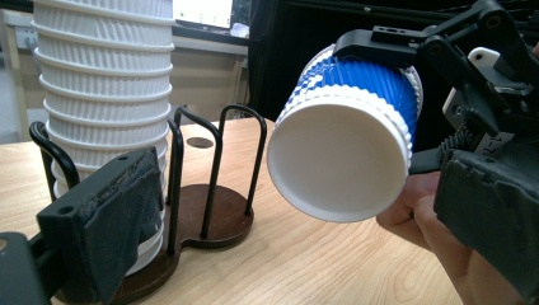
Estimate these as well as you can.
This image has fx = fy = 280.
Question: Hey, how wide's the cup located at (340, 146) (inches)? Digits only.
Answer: 2.0

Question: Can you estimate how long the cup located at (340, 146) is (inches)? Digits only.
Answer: 2.9

